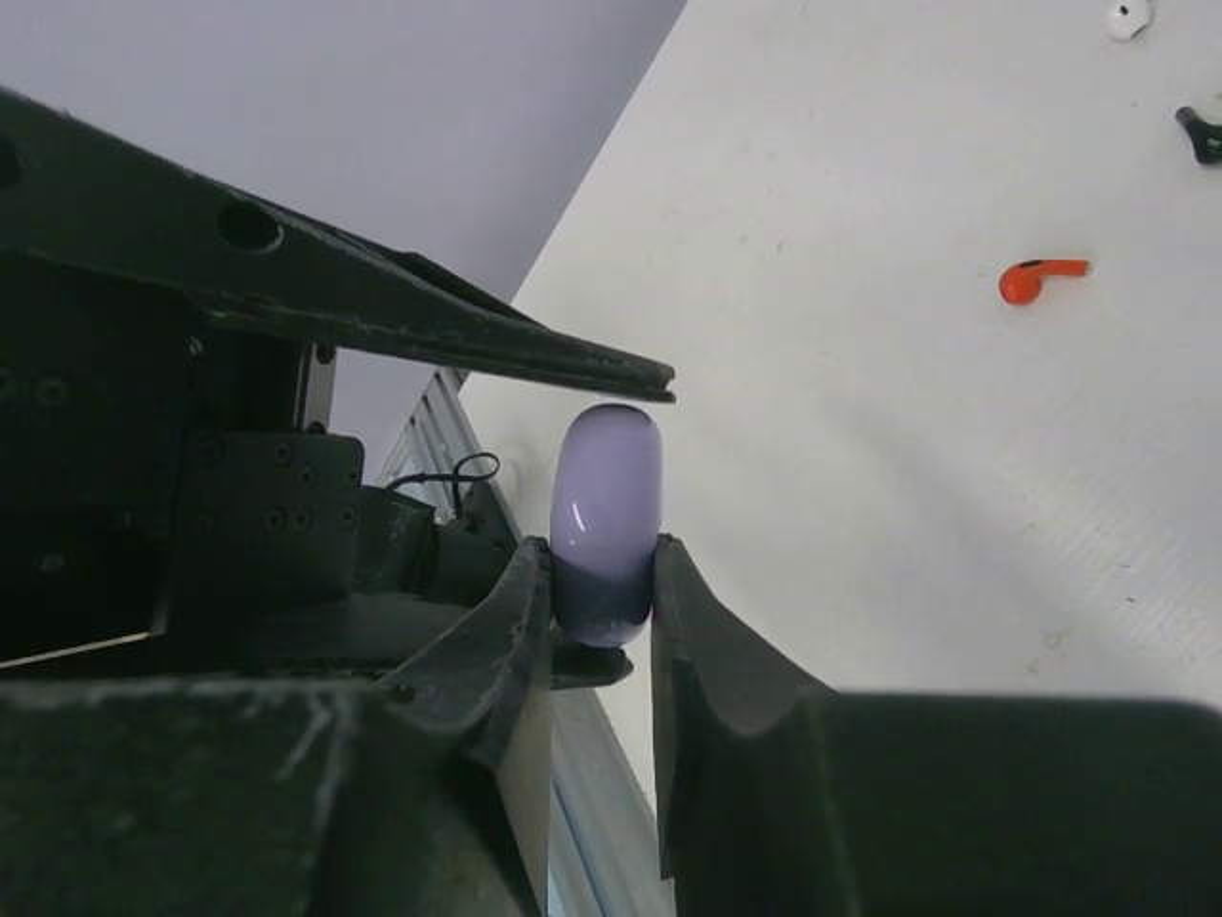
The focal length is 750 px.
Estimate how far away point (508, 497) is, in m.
0.60
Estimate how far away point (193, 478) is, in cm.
14.4
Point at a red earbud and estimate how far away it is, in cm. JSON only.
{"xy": [1020, 285], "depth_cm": 30.6}
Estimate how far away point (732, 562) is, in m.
0.39
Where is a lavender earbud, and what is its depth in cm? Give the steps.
Position in the image: (608, 469)
Edge pixels: (599, 646), (610, 406)
Apparent size = √((610 − 599)² + (646 − 406)²) = 240 px
Physical size ≈ 4.5 cm
Distance = focal length × physical size ÷ apparent size = 750 × 4.5 ÷ 240 = 14.1 cm
